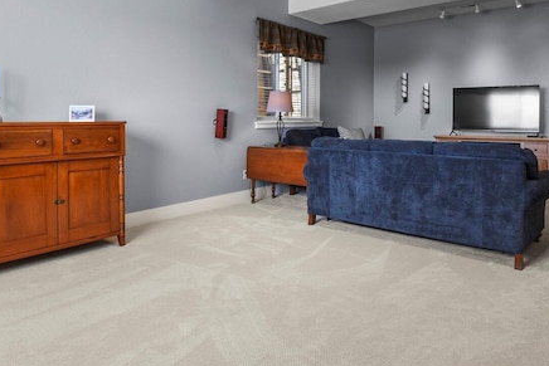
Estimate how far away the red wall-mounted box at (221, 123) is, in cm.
455.9
